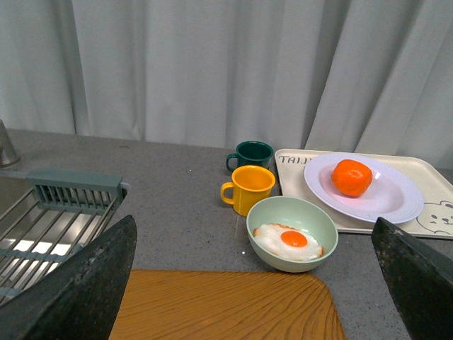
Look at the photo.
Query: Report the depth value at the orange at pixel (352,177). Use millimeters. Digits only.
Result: 541
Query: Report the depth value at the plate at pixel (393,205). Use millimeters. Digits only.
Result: 558
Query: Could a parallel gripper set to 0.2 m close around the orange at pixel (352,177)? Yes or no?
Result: Yes
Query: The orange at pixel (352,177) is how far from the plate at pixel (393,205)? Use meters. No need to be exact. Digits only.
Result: 0.11
